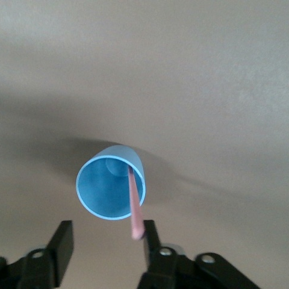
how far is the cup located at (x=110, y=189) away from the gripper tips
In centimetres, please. 16.9cm
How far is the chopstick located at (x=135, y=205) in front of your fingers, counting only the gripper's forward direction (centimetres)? 3.2cm
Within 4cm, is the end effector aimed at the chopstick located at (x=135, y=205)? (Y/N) Y
